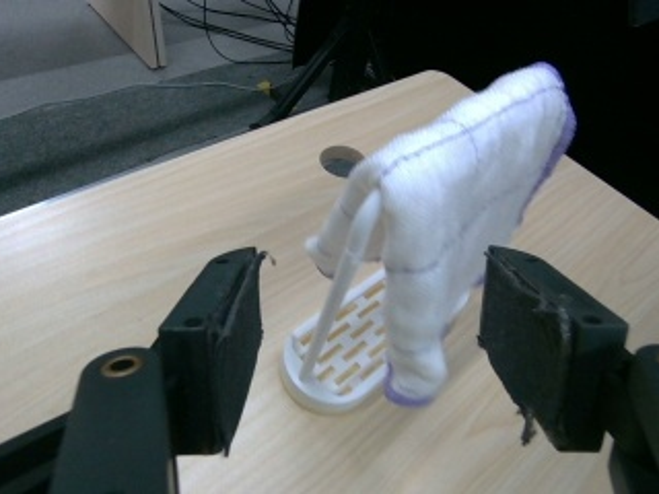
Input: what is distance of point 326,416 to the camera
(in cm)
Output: ~29.2 cm
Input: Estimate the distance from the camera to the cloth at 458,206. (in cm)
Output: ~17.3 cm
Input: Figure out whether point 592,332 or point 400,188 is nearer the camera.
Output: point 592,332
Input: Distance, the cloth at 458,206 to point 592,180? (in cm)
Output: ~42.4 cm
